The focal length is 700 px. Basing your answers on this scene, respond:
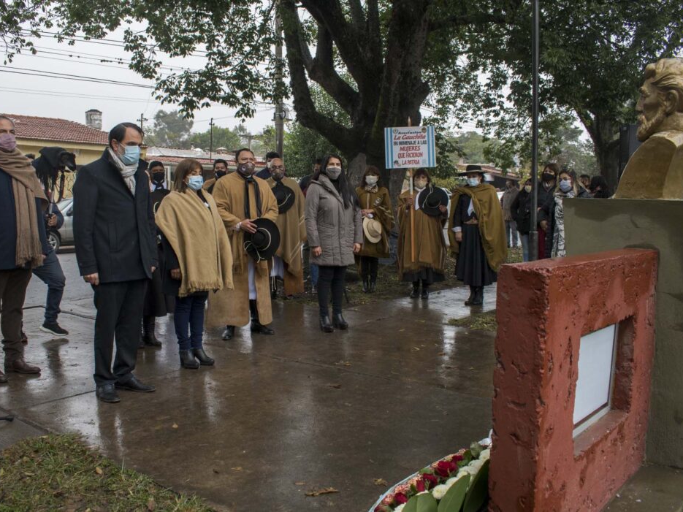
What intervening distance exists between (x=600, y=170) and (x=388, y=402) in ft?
55.0

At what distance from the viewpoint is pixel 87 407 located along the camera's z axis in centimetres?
482

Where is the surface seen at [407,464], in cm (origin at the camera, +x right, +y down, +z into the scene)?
(37, 117, 391)

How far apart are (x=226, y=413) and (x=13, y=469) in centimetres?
144

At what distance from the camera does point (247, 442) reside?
4.21 m

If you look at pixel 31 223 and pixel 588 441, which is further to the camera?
pixel 31 223

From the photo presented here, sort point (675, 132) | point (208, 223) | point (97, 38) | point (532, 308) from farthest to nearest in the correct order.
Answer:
point (97, 38)
point (208, 223)
point (675, 132)
point (532, 308)

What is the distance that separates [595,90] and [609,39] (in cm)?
93

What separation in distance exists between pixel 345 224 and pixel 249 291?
1.30 metres

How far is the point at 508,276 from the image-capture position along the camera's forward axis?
8.11ft

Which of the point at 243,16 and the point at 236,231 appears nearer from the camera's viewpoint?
the point at 236,231

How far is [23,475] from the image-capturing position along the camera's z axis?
365cm

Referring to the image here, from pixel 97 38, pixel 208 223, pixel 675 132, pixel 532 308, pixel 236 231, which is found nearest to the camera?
pixel 532 308

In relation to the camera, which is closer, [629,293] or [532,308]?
[532,308]

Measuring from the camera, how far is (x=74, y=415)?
4636 millimetres

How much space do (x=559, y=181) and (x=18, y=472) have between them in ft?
25.3

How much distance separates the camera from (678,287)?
3.51 meters

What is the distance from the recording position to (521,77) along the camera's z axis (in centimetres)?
1328

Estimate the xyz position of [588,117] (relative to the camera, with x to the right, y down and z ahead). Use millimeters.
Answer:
(5868, -3300, 16676)

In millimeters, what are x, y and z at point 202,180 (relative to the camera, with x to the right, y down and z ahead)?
(-1208, -661, 6051)

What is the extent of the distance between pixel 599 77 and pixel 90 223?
943 cm

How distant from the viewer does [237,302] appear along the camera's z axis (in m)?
6.99

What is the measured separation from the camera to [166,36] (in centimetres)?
1165
